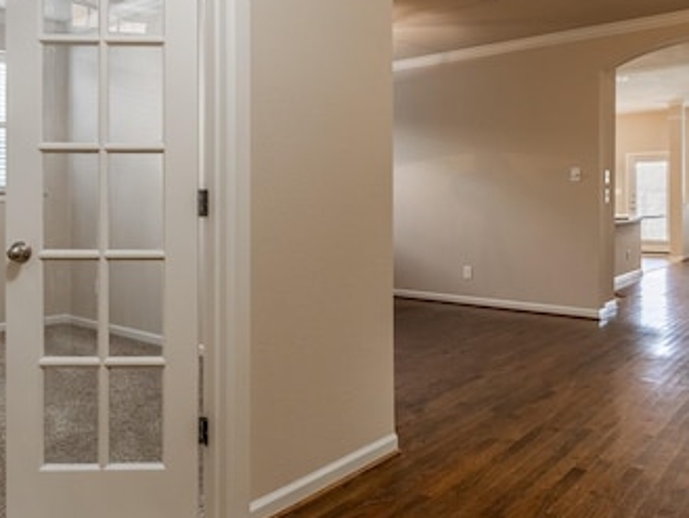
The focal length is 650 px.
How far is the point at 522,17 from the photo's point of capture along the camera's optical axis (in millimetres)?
5549

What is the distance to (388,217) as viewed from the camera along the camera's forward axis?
9.02 feet

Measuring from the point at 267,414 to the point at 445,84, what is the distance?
5.35m

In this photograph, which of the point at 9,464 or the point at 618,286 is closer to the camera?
the point at 9,464

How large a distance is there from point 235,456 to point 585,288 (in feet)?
15.4

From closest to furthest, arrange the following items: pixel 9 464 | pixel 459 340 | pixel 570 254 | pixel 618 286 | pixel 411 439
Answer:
pixel 9 464 < pixel 411 439 < pixel 459 340 < pixel 570 254 < pixel 618 286

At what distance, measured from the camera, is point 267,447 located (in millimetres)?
2199

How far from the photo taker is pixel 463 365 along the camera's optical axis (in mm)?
4356

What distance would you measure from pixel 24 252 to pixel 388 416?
1606 mm

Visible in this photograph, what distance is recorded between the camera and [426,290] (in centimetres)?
709

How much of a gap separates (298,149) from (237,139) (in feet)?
1.01

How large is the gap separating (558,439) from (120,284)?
2.10 meters

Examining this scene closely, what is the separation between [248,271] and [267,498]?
0.77 meters

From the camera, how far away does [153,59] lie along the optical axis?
2.02 m

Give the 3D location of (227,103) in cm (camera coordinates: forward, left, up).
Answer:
(198, 37, 48)

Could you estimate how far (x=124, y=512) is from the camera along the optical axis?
2067mm

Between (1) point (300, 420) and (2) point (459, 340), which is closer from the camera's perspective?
(1) point (300, 420)

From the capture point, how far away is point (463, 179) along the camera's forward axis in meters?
6.74

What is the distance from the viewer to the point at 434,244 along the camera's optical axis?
6.99 meters

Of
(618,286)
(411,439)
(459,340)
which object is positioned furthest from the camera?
(618,286)

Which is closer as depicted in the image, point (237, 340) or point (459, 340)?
point (237, 340)

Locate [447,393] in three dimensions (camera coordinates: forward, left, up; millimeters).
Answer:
(3755, -573, -755)

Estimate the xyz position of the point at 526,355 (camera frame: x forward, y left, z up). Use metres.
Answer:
(4.66, -1.27, -0.67)
